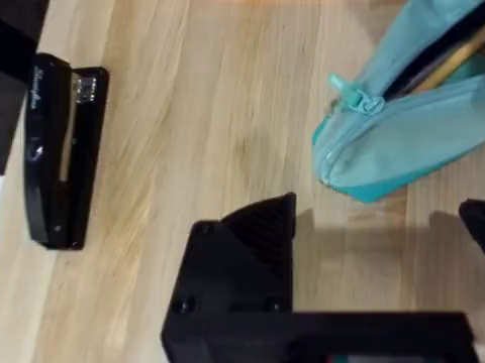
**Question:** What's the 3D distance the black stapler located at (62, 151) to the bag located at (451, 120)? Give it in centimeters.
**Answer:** roughly 33.1 cm

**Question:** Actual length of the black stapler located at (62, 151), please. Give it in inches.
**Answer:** roughly 6.5 in

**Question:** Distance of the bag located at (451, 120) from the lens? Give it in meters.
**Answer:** roughly 0.240 m

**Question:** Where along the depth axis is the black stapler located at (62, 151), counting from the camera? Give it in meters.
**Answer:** roughly 0.338 m

